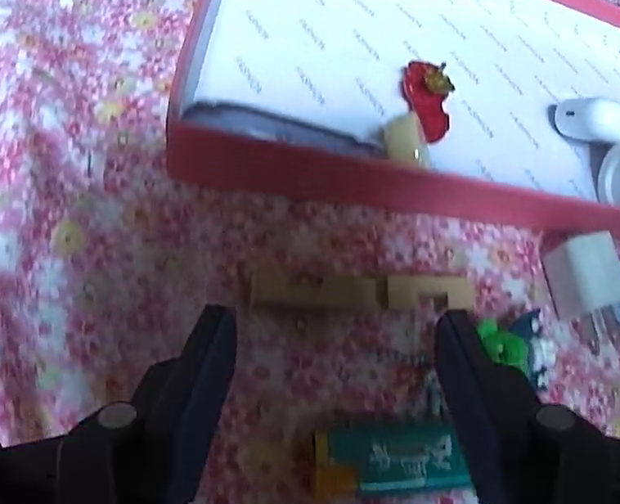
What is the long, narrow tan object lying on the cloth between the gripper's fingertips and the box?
It looks like a tan bar-shaped piece with a notch near one end.
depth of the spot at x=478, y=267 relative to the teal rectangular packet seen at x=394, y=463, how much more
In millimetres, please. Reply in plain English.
It's 47 millimetres farther away.
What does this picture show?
A robot gripper's two dark fingers reach over a pink floral cloth with scattered small items, beside a shallow red-sided box holding a few more things.
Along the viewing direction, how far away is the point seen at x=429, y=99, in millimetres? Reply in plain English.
Roughly 206 millimetres from the viewpoint.
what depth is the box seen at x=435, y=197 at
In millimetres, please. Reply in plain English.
The camera is 173 millimetres from the box seen at x=435, y=197.
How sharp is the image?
Soft and slightly blurry
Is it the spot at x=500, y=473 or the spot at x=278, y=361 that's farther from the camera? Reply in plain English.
The spot at x=278, y=361 is the more distant one.
